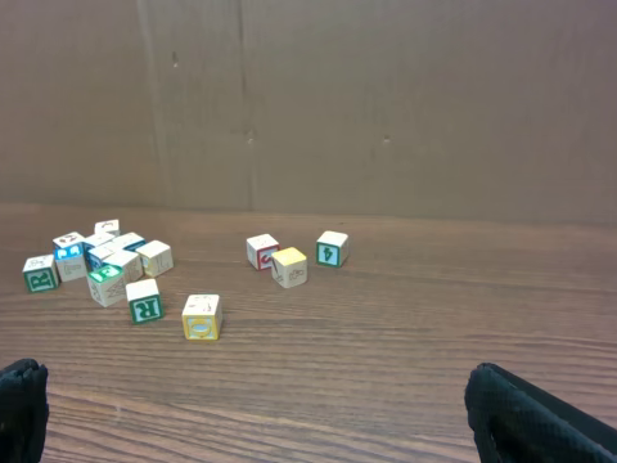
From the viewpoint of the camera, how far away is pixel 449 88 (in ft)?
1.775

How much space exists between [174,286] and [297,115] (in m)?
0.286

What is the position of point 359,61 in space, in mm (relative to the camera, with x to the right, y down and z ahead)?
(64, -217, 538)

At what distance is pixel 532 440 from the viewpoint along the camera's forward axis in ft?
0.254

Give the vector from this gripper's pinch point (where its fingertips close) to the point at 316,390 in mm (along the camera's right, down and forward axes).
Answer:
(16, 89, 233)

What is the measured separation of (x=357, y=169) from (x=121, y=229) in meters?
0.355

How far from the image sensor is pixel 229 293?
1.460ft

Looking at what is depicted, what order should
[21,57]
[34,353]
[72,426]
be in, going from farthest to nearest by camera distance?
[21,57]
[34,353]
[72,426]

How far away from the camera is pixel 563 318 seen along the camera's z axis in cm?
41.3

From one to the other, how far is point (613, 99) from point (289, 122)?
39.0 centimetres

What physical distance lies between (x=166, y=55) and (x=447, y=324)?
1.612 ft

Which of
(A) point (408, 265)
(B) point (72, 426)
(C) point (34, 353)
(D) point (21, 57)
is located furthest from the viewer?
(D) point (21, 57)

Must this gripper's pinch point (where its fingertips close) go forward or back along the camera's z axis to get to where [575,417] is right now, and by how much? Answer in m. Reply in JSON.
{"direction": "back", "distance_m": 0.021}

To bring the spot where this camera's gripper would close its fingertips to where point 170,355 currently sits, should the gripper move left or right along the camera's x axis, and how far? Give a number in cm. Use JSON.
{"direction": "left", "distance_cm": 11.2}

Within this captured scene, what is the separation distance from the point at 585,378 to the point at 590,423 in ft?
1.090

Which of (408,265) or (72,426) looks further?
(408,265)

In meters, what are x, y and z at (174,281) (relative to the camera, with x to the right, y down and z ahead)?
(-0.154, 0.057, 0.466)

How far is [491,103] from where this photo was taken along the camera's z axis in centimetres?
54.3

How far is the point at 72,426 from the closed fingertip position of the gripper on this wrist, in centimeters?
27.7

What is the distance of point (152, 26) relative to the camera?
545 mm

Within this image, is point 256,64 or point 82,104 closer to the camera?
point 256,64

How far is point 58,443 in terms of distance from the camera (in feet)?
0.907

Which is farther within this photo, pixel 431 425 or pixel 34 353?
pixel 34 353

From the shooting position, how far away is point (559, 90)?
1.736ft

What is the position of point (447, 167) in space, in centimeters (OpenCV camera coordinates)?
(18.7, -8.6, 58.5)

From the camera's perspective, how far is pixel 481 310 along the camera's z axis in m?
0.421

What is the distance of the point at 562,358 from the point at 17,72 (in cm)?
78.6
